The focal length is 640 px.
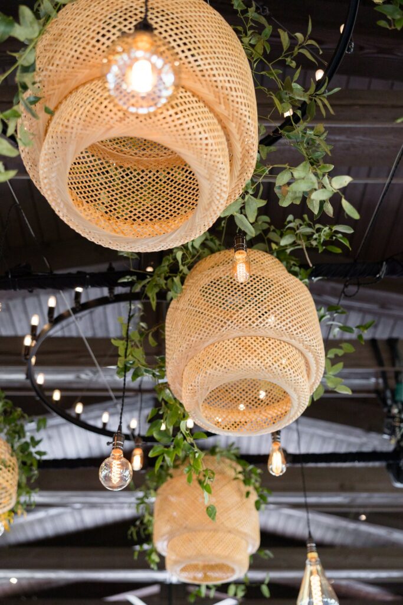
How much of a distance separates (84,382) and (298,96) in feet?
13.6

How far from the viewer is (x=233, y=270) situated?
190 cm

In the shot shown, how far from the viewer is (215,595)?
9859mm

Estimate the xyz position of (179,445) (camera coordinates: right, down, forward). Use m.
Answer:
(-0.08, 0.55, 2.48)

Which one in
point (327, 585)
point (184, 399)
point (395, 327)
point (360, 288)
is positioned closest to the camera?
point (184, 399)

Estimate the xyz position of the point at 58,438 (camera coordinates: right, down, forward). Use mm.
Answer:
(-1631, 1547, 7336)

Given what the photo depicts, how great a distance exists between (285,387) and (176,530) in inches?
72.2

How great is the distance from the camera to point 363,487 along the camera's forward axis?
6.48 meters

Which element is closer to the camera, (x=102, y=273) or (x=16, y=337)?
(x=102, y=273)

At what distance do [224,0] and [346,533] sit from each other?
8036 millimetres

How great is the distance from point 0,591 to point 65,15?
34.0 feet

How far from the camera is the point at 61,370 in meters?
4.99

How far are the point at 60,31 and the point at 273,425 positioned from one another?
140cm

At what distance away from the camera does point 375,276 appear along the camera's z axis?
335 centimetres

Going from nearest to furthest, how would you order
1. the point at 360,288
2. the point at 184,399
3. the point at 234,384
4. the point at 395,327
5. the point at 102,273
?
the point at 184,399
the point at 234,384
the point at 102,273
the point at 360,288
the point at 395,327

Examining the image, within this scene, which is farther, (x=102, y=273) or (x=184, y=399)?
(x=102, y=273)

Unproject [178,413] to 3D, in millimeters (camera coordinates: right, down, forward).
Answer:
(-93, 448, 2596)

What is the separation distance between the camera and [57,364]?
15.6 ft

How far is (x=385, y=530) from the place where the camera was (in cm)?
812

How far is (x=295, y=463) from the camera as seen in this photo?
203 inches

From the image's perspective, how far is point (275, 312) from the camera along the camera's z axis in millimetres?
1830

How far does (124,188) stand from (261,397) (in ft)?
3.58

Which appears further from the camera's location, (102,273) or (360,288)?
(360,288)
